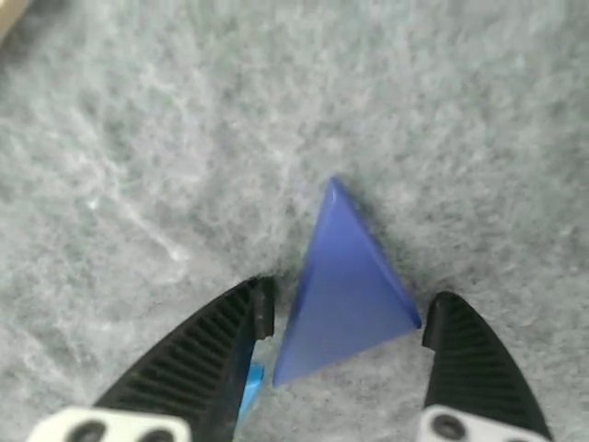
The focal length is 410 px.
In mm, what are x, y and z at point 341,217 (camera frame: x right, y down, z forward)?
(10, -1, 102)

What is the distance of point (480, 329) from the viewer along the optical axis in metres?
0.103

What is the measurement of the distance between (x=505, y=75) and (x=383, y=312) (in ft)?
0.215

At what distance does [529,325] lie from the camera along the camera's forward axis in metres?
0.120

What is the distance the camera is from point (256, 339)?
121mm

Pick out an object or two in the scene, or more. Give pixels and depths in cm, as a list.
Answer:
- blue triangle (340, 277): 11.1 cm

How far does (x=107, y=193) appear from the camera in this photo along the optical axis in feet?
0.346

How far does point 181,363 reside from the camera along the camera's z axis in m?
0.092

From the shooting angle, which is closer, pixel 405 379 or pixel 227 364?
pixel 227 364

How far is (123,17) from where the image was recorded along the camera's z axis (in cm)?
8.6

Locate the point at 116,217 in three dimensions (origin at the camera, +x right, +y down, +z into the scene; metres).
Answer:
(-0.048, -0.001, 0.107)

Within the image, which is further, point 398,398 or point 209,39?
point 398,398

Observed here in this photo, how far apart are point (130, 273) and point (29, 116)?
45 mm

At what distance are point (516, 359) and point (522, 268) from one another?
33mm

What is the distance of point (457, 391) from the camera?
8.4cm

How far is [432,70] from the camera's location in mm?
90

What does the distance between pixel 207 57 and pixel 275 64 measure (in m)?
0.015
